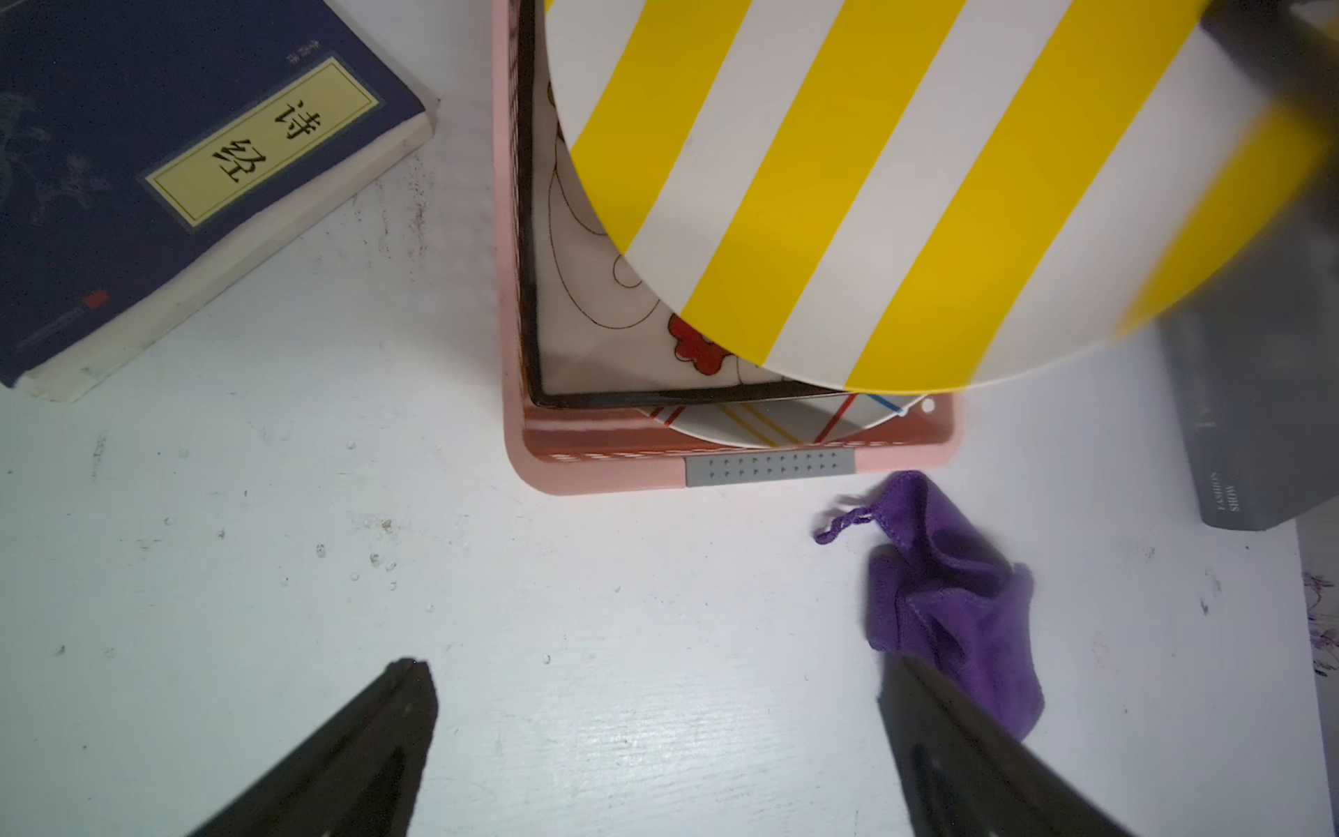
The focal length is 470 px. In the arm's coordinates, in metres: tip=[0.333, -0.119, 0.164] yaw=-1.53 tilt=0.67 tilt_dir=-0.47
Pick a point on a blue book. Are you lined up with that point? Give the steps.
Blue book: at (145, 182)
Where the gripper would land if it went straight down: (553, 550)
Gap right in the picture: about -0.167 m
Gap up in the picture: about 0.150 m
Picture right, in the arm's axes = (cos(yaw), sin(yaw)) = (cos(-1.53), sin(-1.53)) = (0.041, -0.999)
Picture up, in the arm's axes = (-sin(yaw), cos(yaw)) = (0.999, 0.041)
Move = gap right * picture right + gap up * picture up = -0.167 * (0.041, -0.999) + 0.150 * (0.999, 0.041) = (0.143, 0.173) m
New position = tip + move = (0.333, -0.119) + (0.143, 0.173) = (0.476, 0.054) m
Length of the move = sqrt(0.143^2 + 0.173^2) = 0.224 m
Lined up (within 0.02 m)? 0.224 >= 0.02, so no
